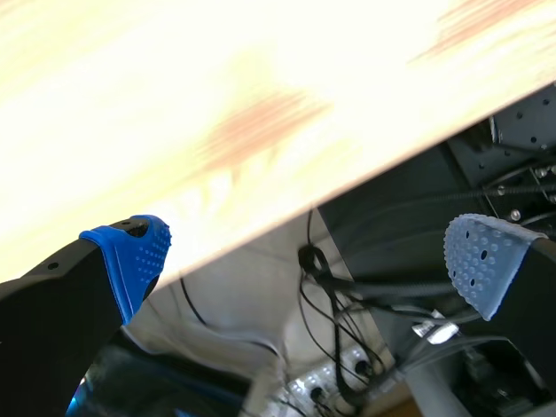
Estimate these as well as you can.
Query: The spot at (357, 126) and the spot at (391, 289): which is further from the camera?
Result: the spot at (391, 289)
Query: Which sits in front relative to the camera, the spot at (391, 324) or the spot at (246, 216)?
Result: the spot at (246, 216)
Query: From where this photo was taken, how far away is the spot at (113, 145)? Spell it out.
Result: one hundred eighty-one millimetres
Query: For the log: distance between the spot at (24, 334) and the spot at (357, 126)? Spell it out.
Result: one hundred forty-nine millimetres
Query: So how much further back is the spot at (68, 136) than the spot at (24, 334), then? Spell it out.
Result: one hundred twenty-one millimetres
